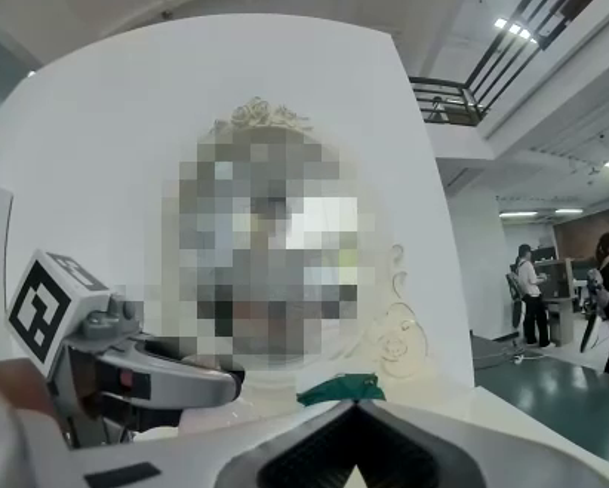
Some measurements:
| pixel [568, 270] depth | 66 in |
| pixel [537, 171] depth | 83 in |
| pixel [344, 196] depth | 20 in |
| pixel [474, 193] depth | 122 in |
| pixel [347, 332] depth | 17 in |
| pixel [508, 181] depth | 103 in |
